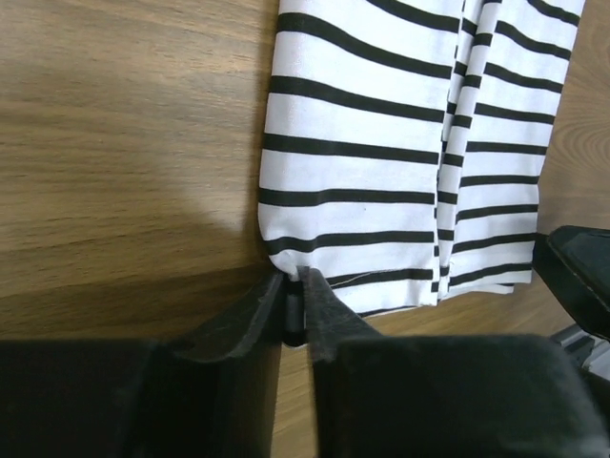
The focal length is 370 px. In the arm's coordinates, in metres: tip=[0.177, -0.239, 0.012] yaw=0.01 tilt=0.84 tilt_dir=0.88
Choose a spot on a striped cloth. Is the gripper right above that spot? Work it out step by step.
Striped cloth: at (412, 110)
Spot straight below the gripper: (293, 274)
Gap right in the picture: about 0.057 m
Gap up in the picture: about 0.063 m
Picture right, in the arm's axes = (cos(yaw), sin(yaw)) = (cos(0.01), sin(0.01)) = (1.000, 0.010)
Picture up, in the arm's axes = (-sin(yaw), cos(yaw)) = (-0.010, 1.000)
Move = gap right * picture right + gap up * picture up = 0.057 * (1.000, 0.010) + 0.063 * (-0.010, 1.000) = (0.056, 0.064) m
New position = tip + move = (0.177, -0.239) + (0.056, 0.064) = (0.233, -0.175) m
Length of the move = sqrt(0.056^2 + 0.064^2) = 0.085 m
Lined up (within 0.02 m)? 0.085 >= 0.02, so no
